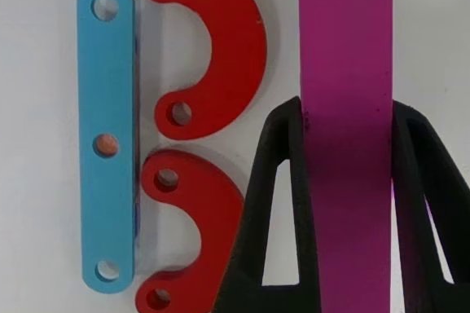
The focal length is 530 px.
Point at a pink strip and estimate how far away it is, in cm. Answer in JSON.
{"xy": [359, 151], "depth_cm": 12.4}
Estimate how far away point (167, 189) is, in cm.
20.7
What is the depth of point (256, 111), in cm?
20.7
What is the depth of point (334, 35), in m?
0.119
